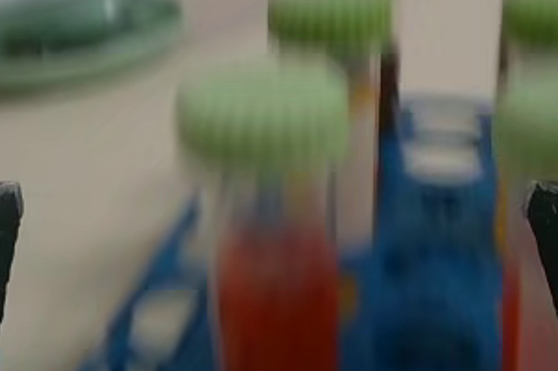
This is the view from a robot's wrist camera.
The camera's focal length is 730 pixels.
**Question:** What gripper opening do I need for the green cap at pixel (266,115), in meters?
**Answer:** 0.031 m

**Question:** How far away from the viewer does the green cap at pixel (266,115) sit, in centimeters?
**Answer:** 13.0 cm

